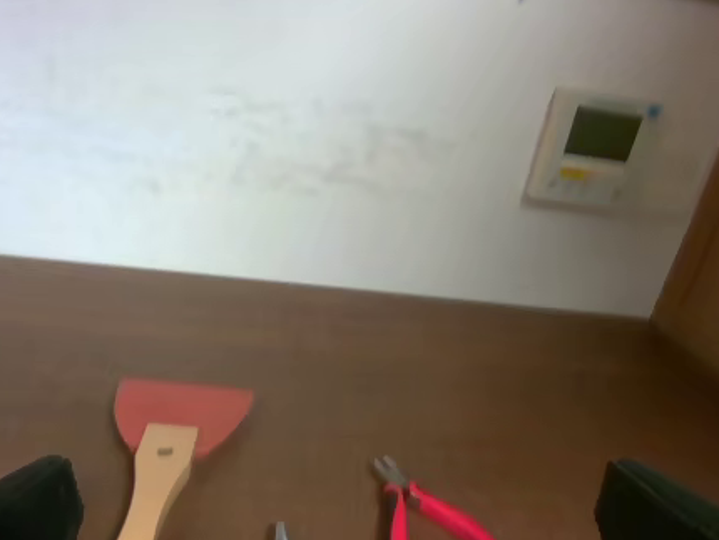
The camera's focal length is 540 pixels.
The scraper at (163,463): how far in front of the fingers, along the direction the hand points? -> 186 millimetres forward.
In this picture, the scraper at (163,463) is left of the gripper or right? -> For the scraper at (163,463), it's left.
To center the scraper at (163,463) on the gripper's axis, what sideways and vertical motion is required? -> It's 109 millimetres left and 168 millimetres down.
